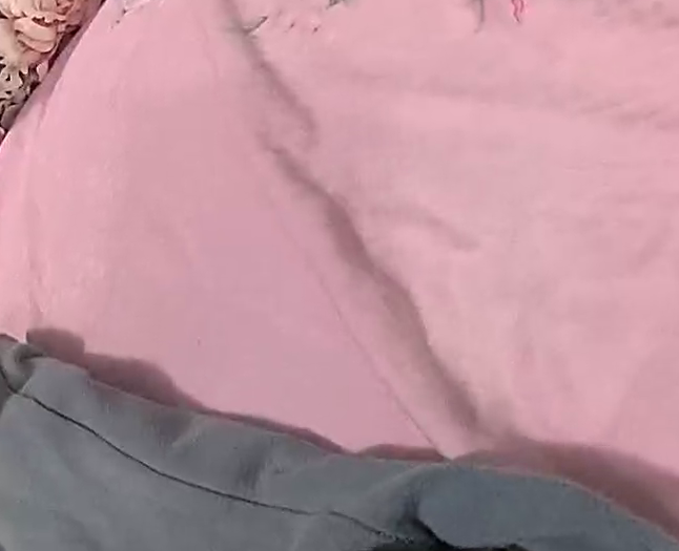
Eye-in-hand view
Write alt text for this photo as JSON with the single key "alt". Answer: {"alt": "Creased pink fabric with grey fabric lying across the bottom of the view"}
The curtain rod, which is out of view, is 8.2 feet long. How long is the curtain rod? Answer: The curtain rod is 8.2 feet long.
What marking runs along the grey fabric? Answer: A thin dark line that looks like a seam runs along the grey fabric.
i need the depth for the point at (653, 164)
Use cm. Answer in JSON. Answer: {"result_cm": 14.3}
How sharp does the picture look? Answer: Soft and slightly blurry
